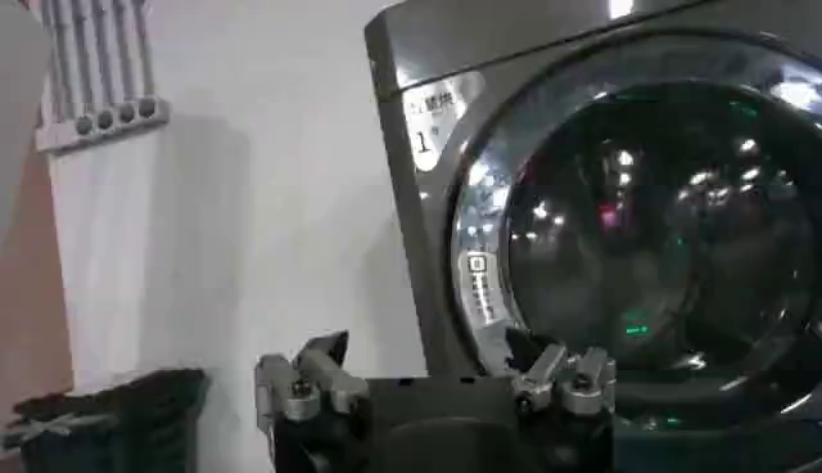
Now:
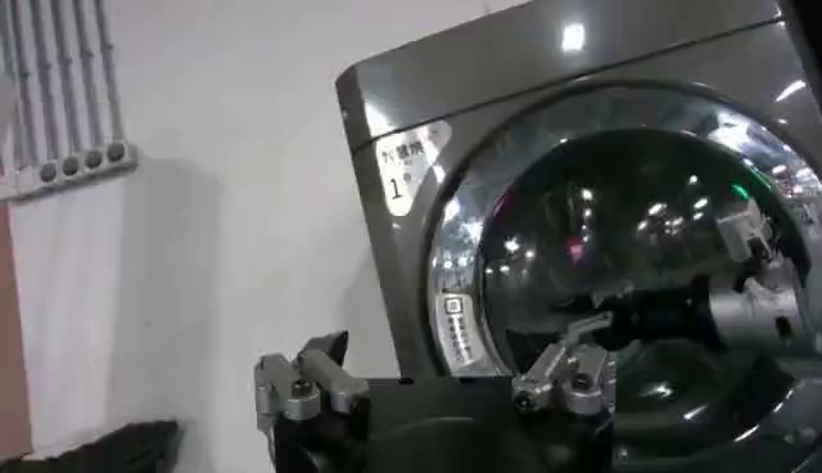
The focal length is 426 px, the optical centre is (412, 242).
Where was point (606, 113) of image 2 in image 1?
[654, 66]
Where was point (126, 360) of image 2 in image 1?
[157, 310]
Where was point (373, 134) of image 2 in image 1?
[401, 84]
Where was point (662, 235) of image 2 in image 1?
[704, 206]
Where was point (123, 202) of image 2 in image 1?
[155, 157]
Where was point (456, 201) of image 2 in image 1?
[484, 157]
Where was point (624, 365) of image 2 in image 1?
[653, 337]
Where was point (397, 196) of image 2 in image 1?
[424, 149]
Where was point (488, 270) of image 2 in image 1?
[514, 235]
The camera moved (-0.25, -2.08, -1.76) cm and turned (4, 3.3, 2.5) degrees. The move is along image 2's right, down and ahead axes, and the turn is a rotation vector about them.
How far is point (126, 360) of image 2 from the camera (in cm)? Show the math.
Match in image 1: (157, 310)
Lens distortion: small
Corrected for the turn = (157, 310) rotated by (-4, -3.3, -2.5) degrees = (122, 356)
Parallax in x = 122 - 126 = -4 px, too small to triangulate
Depth by eye ≈ 159.1 cm
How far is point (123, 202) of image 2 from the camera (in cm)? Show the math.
Match in image 1: (155, 157)
Lens distortion: small
Corrected for the turn = (155, 157) rotated by (-4, -3.3, -2.5) degrees = (120, 197)
Parallax in y = 197 - 202 = -5 px, too small to triangulate
Depth by eye ≈ 163.9 cm
